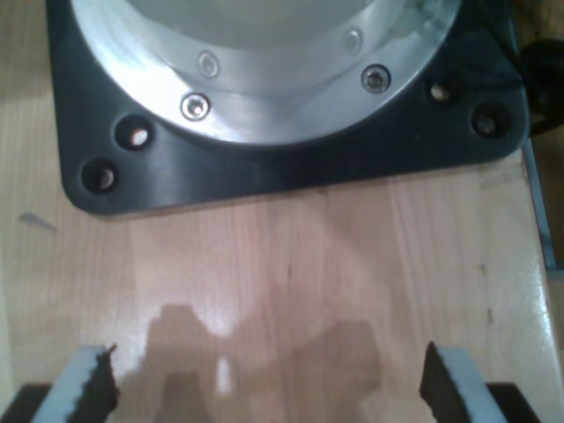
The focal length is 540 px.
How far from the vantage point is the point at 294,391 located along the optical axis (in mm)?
167

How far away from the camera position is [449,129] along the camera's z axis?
0.17 metres

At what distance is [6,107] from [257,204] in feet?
0.29

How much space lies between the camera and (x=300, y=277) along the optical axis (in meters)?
0.17

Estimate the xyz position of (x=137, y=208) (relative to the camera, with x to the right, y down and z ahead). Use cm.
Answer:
(-4.6, -0.2, 17.0)

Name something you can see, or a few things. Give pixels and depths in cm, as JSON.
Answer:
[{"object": "black base plate", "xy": [291, 168], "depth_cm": 16.9}]

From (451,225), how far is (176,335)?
93 mm

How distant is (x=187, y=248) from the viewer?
0.567ft

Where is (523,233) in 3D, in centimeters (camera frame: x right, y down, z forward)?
(7.5, 0.5, 16.9)

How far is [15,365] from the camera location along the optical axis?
0.17 metres

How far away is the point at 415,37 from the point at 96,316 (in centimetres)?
13.0

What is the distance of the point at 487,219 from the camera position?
0.556 ft

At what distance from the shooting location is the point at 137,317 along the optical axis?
172mm

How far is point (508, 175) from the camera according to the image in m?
0.17

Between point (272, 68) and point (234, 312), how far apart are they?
76 mm
